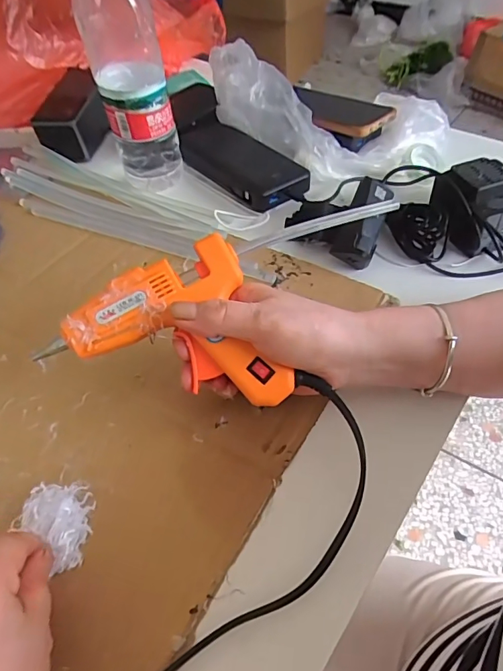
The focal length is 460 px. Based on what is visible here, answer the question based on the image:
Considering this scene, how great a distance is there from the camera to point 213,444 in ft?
1.02

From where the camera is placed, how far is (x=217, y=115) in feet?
1.82

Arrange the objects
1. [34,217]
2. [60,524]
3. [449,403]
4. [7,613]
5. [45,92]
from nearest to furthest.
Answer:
[7,613] < [60,524] < [449,403] < [34,217] < [45,92]

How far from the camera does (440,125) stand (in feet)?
1.68

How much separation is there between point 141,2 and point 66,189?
193 millimetres

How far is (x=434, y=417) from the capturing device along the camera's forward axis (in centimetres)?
31.2

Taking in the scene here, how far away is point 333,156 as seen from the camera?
49.4cm

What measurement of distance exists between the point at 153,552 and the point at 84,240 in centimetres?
31.2

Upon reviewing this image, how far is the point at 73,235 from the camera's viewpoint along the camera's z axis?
18.61 inches

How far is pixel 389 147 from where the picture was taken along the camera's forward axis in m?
0.50

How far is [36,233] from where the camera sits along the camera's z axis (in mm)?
483

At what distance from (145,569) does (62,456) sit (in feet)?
0.32

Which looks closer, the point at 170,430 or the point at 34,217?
the point at 170,430

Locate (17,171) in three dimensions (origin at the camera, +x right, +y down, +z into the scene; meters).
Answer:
(-0.261, -0.182, 0.549)

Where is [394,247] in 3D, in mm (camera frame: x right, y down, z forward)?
(137, -83, 432)

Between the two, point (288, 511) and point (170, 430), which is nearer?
point (288, 511)

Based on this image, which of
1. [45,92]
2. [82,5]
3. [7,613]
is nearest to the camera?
[7,613]

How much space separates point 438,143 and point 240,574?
49.5 cm

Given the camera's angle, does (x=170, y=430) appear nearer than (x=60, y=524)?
No

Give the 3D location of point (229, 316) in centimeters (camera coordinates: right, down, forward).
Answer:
(-1.2, -1.0, 26.8)

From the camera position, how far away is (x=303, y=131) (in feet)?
1.58

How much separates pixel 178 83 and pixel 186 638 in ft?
2.29

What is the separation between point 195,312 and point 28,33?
54.6 centimetres
